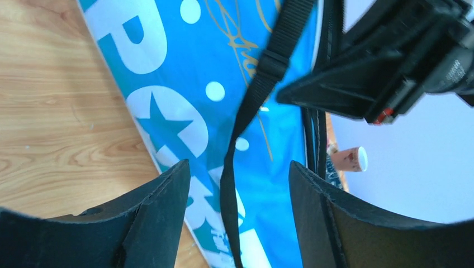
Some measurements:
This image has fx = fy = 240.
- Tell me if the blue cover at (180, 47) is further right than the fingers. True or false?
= False
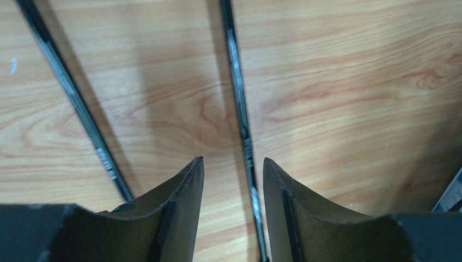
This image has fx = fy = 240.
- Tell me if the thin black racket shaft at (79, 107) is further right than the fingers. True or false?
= False
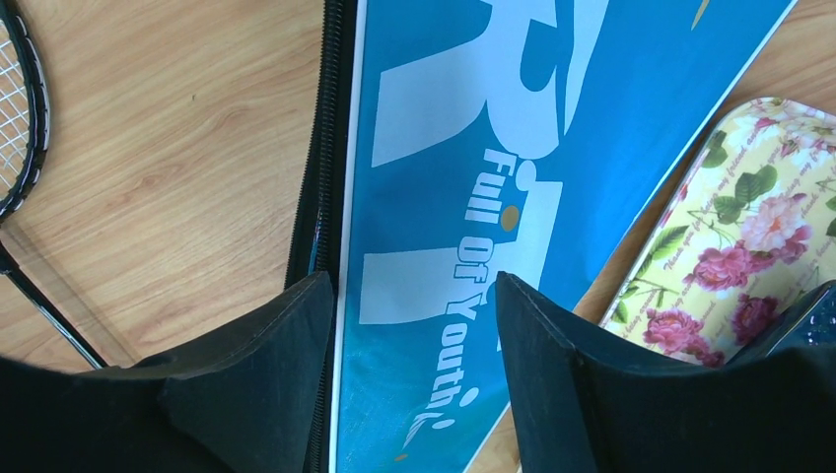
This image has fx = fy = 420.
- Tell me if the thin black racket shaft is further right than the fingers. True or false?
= False
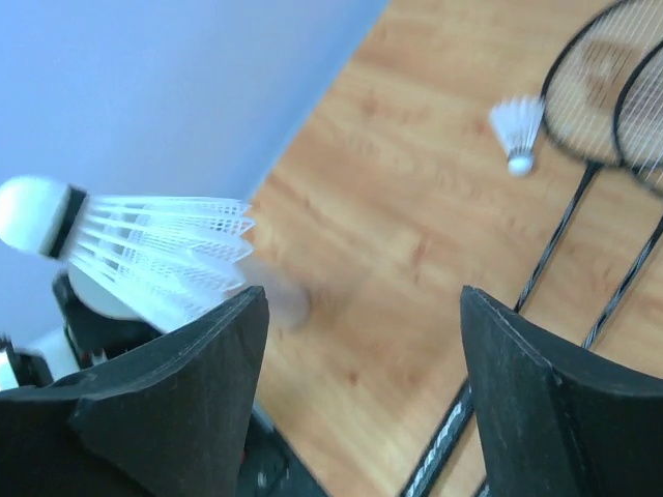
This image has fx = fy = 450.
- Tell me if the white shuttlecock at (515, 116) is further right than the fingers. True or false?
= True
